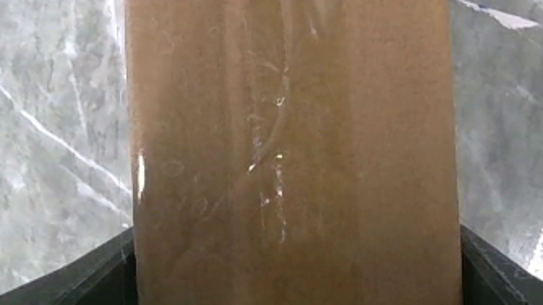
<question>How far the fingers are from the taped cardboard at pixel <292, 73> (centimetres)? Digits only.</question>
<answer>4.7</answer>
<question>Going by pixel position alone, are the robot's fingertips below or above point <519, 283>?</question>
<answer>above</answer>
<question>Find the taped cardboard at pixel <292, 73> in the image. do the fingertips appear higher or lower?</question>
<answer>lower</answer>
